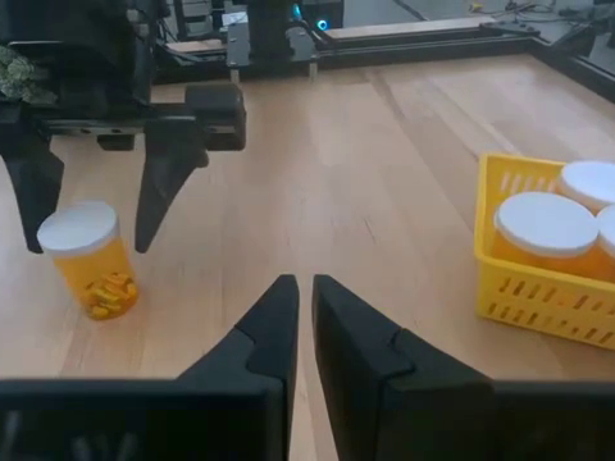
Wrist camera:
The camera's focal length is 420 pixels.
Operator: Need depth of the round white cap at (80, 228) from the camera. In inches, please.
Robot: approximately 9.3 inches
Operator: Any idea how wide the round white cap at (80, 228) is in inches?
Robot: approximately 1.7 inches
Operator: How far do you reckon the round white cap at (80, 228) is from the yellow basket at (604, 314) in inches?
Robot: approximately 11.1 inches
